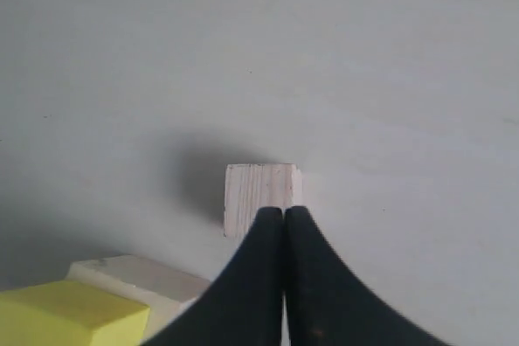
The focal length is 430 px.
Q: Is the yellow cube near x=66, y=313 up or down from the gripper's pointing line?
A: down
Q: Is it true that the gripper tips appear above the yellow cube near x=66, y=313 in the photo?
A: yes
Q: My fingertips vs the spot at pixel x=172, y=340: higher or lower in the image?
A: higher
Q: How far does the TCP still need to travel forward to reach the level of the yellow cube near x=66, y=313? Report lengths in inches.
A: 3.1
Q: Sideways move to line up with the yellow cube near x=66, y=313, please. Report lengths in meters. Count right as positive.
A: -0.112
